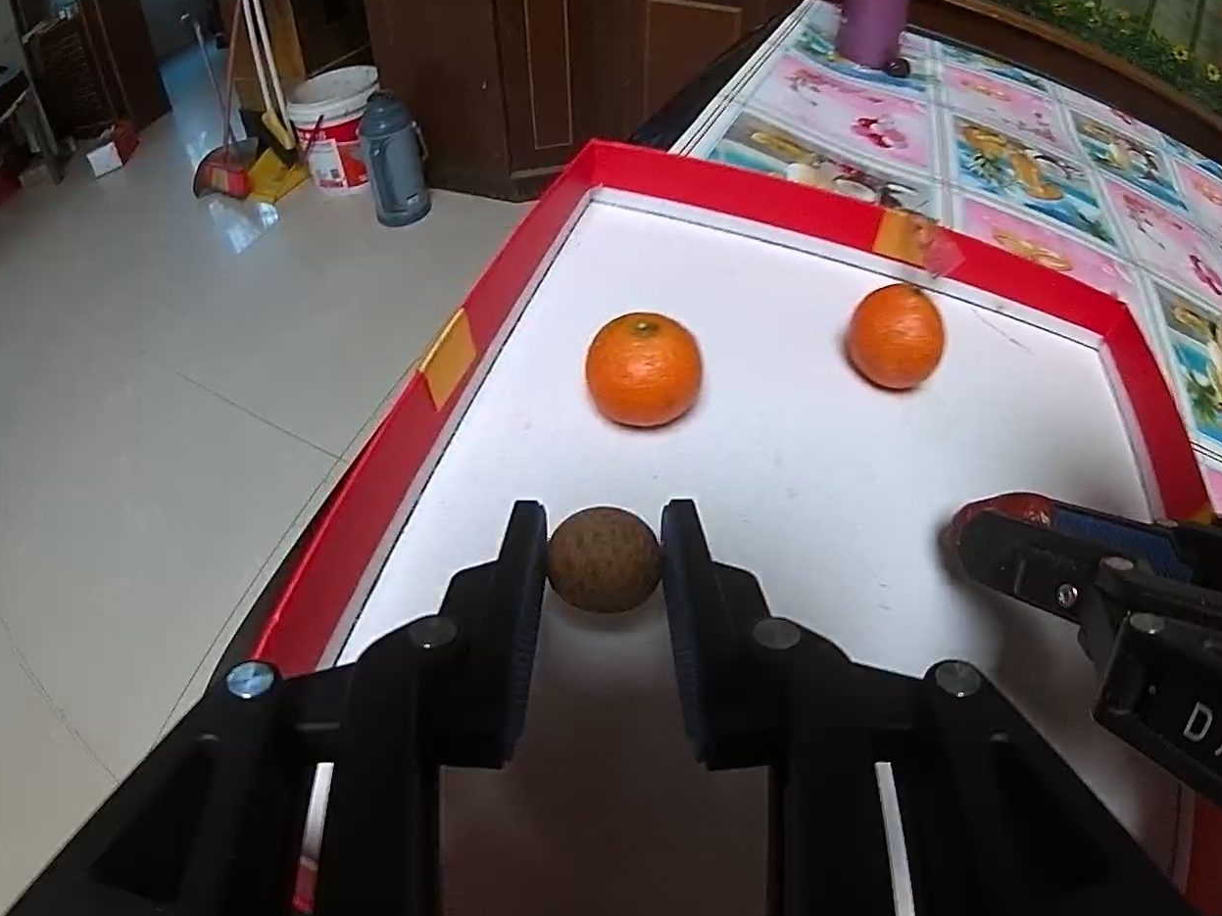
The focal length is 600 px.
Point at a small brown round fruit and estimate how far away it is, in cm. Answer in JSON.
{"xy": [603, 556], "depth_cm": 12.3}
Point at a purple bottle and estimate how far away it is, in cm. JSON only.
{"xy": [869, 35], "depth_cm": 42.7}
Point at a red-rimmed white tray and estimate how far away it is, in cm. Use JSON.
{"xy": [597, 862], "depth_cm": 9.6}
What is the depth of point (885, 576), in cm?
14.1
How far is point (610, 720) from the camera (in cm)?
11.8
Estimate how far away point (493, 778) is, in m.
0.108
